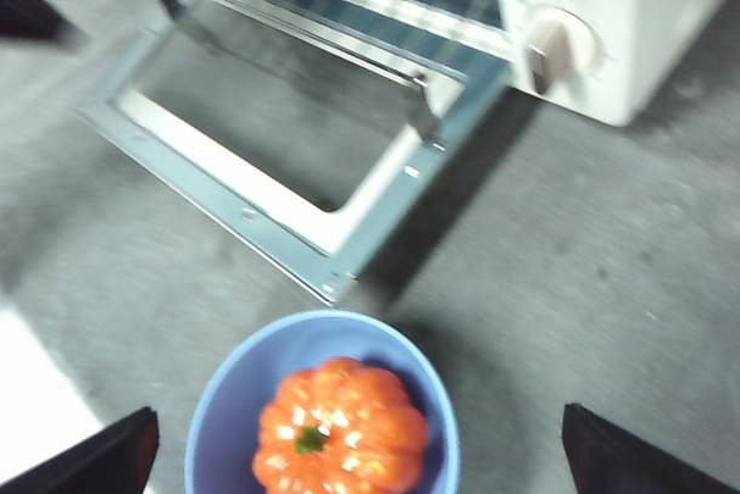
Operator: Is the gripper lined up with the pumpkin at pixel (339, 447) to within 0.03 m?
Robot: Nope
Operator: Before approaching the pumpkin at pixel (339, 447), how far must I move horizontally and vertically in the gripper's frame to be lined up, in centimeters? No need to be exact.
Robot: 1 cm left, then 8 cm down
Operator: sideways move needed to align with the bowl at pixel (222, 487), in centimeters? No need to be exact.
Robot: 7 cm left
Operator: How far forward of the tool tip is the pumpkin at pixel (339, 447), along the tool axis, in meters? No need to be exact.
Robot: Roughly 0.10 m
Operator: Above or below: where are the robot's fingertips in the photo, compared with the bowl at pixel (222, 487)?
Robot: Above
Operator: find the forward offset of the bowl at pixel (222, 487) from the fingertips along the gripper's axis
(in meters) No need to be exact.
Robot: Roughly 0.12 m
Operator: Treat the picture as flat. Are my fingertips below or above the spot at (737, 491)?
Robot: Above
